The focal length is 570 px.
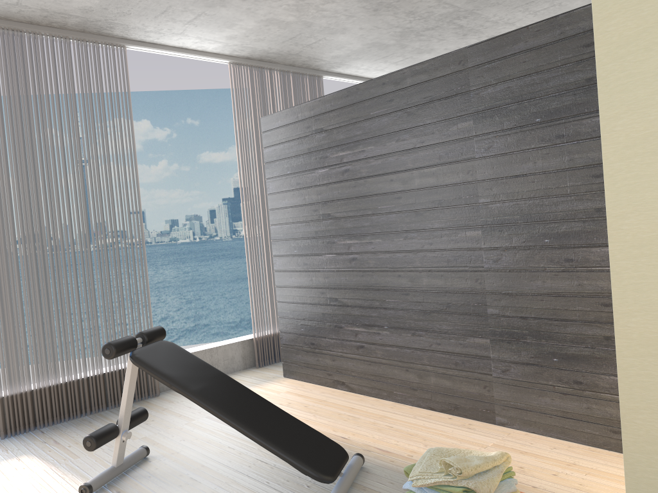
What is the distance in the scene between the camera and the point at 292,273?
451 cm

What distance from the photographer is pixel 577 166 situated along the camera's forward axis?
277 cm

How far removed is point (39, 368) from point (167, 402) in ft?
3.00

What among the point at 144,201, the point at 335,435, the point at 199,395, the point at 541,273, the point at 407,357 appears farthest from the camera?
the point at 144,201

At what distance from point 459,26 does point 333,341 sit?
2774 millimetres

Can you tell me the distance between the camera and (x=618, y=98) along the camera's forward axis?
1787 millimetres

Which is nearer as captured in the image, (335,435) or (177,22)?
(335,435)

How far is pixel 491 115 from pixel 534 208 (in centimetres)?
56

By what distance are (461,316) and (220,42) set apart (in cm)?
291

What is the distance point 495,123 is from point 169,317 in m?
31.7

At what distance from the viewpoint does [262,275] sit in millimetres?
5169

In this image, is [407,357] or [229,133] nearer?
[407,357]

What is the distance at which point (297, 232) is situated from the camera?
441 centimetres

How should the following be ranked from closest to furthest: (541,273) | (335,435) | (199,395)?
(199,395) < (541,273) < (335,435)

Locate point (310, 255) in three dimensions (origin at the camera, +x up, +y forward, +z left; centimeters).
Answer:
(-7, 433, 14)

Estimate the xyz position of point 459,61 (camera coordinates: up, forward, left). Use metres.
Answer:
(1.05, 3.21, -0.74)

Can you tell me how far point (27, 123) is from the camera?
3.90 metres

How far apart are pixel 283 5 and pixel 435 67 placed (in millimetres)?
1288

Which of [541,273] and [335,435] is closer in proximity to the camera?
[541,273]

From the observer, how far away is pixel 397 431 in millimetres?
3276

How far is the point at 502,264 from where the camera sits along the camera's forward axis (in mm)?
3127

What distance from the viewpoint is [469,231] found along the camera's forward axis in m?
3.26

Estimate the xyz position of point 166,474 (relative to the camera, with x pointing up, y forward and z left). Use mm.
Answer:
(-1182, 2958, 842)
